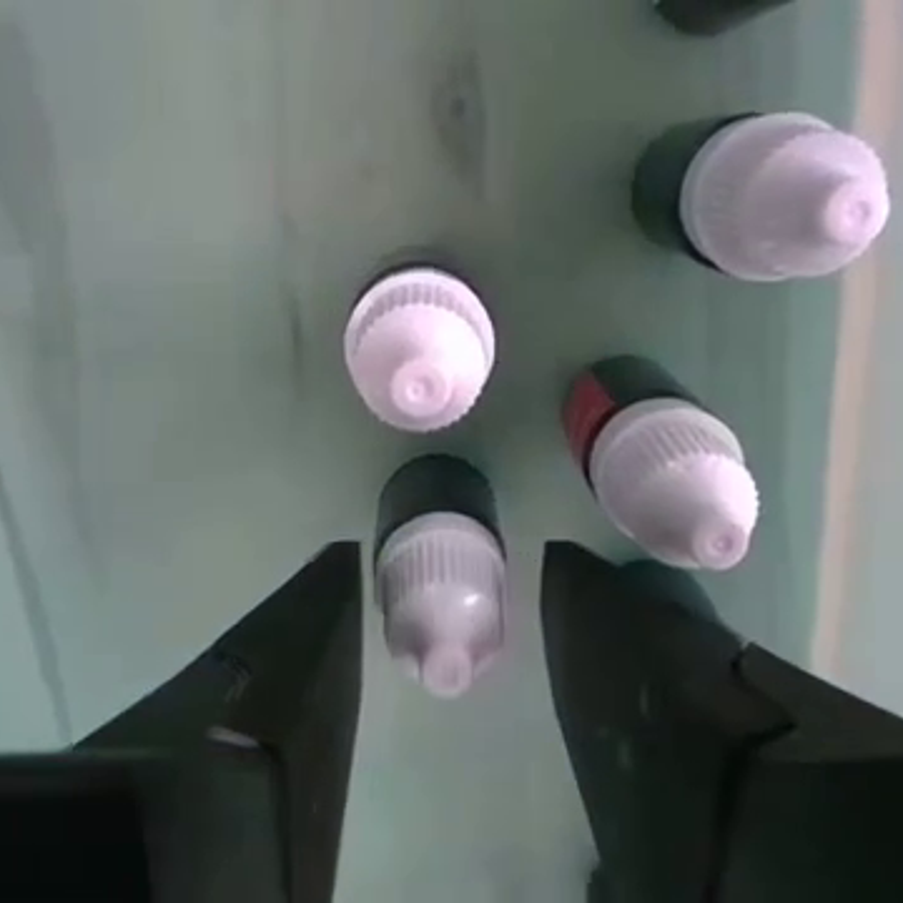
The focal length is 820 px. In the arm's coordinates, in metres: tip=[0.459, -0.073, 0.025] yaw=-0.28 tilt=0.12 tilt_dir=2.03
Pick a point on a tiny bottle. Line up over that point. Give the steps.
Tiny bottle: at (440, 550)
Going straight down, the gripper lands at: (467, 584)
Gap right in the image ≈ -0.003 m
Gap up in the image ≈ 0.008 m
Image right, in the arm's axes = (cos(yaw), sin(yaw)) = (cos(-0.28), sin(-0.28)) = (0.961, -0.276)
Image up, in the arm's axes = (-sin(yaw), cos(yaw)) = (0.276, 0.961)
Move = gap right × image right + gap up × image up = -0.003 × (0.961, -0.276) + 0.008 × (0.276, 0.961) = (-0.001, 0.009) m
Target = tip + move = (0.459, -0.073) + (-0.001, 0.009) = (0.458, -0.064) m
Length of the move = √((-0.001)² + 0.009²) = 0.009 m
Already lined up (within 0.02 m)? 0.009 < 0.02, so yes
